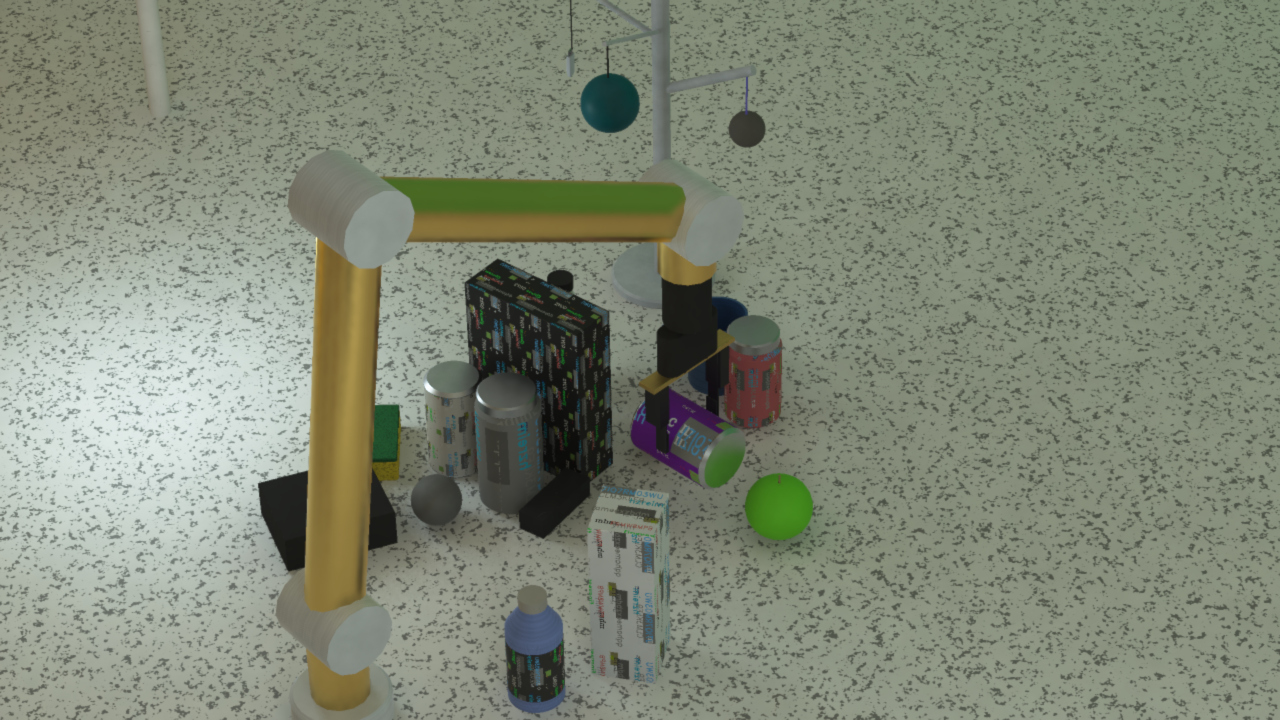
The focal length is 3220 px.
is the jar located at (754, 372) closer than 500 centimeters to the camera
Reply YES or NO.

YES

How far into the scene is the box located at (550, 356), counting from the camera? Round it.

About 351 centimeters

how far away is the point at (214, 247) from the camera in this shot
Round it.

About 397 centimeters

Quick one: depth of the point at (477, 408)? Round it.

About 350 centimeters

Determine whether the point at (334, 714) is positioned farther from the camera than the point at (538, 166). Reply YES or NO.

NO

distance from the point at (214, 247) to the box located at (550, 356)? Round it.

About 64 centimeters

